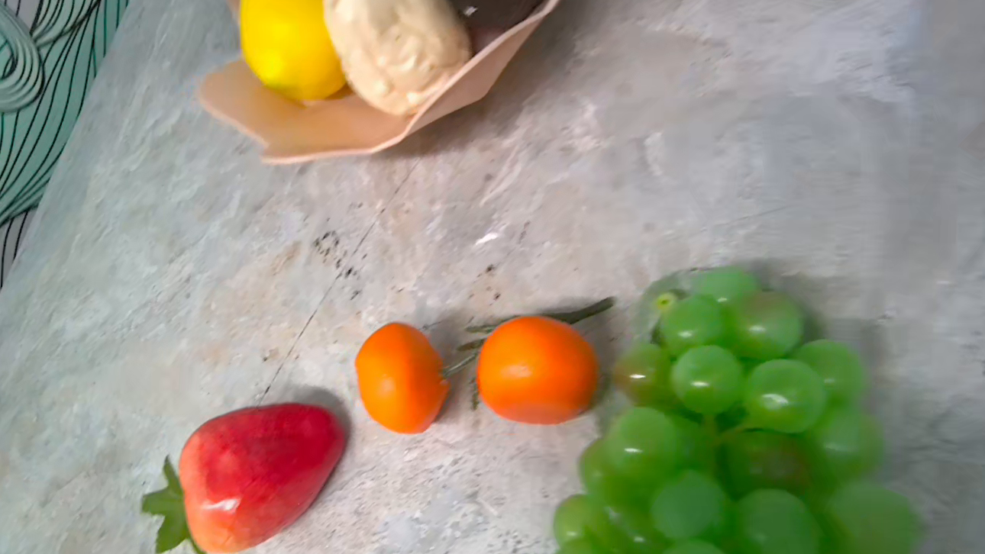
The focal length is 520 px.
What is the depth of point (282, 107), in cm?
29.5
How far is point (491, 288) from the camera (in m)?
0.236
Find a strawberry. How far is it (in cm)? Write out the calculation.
Location: (258, 477)
Endpoints: (226, 415), (265, 540)
Size in pixels = sqrt((265 - 226)^2 + (540 - 415)^2) = 131 px
Physical size ≈ 5.5 cm
Depth = focal length * physical size / size in pixels = 520 * 5.5 / 131 = 21.8 cm
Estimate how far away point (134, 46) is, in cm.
56.6
